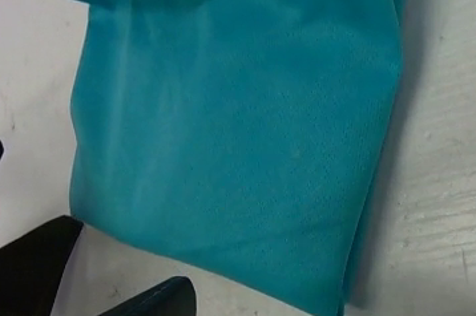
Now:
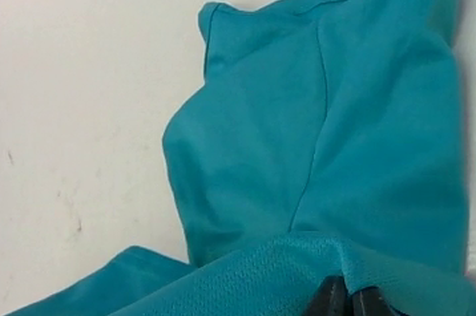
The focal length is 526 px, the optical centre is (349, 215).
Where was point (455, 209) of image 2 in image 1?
[392, 72]
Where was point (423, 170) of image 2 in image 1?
[345, 14]
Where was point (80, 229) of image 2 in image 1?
[13, 125]
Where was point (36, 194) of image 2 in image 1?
out of view
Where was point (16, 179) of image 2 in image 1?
out of view
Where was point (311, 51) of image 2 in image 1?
out of view
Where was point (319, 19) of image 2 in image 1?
out of view
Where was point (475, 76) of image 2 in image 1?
out of view
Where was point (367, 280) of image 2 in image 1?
moved
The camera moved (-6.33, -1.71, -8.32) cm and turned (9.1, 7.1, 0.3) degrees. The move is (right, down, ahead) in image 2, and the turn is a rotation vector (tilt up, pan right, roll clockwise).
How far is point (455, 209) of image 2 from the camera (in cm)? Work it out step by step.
Match in image 1: (392, 72)
Lens distortion: small
Without the rotation = (392, 72) rotated by (-9.1, -7.1, -0.3) degrees = (326, 159)
Shift in x = 326 − 455 = -129 px
Pixels from centre = 326 − 349 = -23 px
Depth = (focal length × move right − pixels from centre × move ahead) ÷ shift = (526 × (-6.33) − (-23) × (-8.32)) ÷ (-129) = (-3329.58 − 191.36) ÷ (-129) = -3520.94 ÷ (-129) = 27.3 cm
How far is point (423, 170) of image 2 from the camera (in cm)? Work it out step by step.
Match in image 1: (345, 14)
Lens distortion: small
Without the rotation = (345, 14) rotated by (-9.1, -7.1, -0.3) degrees = (280, 104)
Shift in x = 280 − 423 = -143 px
Pixels from centre = 280 − 349 = -69 px
Depth = (focal length × move right − pixels from centre × move ahead) ÷ shift = (526 × (-6.33) − (-69) × (-8.32)) ÷ (-143) = (-3329.58 − 574.08) ÷ (-143) = -3903.66 ÷ (-143) = 27.3 cm
